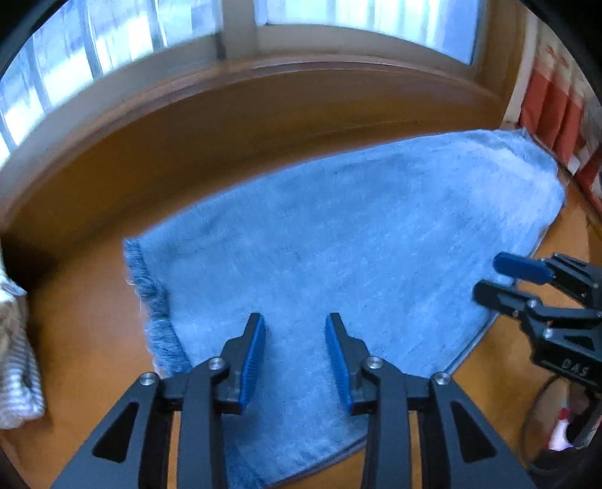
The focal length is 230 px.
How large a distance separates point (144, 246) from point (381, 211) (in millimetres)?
187

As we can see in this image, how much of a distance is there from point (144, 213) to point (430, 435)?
253 millimetres

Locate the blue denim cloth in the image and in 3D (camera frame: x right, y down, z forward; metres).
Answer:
[358,256], at (0.042, -0.001, 0.158)

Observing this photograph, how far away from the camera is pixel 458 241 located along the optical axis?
0.17 meters

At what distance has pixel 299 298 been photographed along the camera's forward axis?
0.14 m

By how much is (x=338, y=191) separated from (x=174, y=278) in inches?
5.58

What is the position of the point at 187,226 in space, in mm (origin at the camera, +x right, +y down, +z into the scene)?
(-81, -23, 157)

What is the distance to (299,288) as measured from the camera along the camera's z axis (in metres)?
0.14

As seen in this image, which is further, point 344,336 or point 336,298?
point 336,298

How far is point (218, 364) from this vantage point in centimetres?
7.8

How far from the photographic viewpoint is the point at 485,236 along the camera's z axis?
0.575 feet

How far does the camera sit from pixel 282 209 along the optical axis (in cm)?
17.1

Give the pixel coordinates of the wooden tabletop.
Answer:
[87, 338]

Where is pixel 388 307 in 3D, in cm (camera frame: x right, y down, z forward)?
(5.8, 3.2, 14.0)

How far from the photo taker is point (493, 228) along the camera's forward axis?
0.594 ft

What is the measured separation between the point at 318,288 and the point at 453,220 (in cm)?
15.0

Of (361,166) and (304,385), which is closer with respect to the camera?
(304,385)

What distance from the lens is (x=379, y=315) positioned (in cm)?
13.7
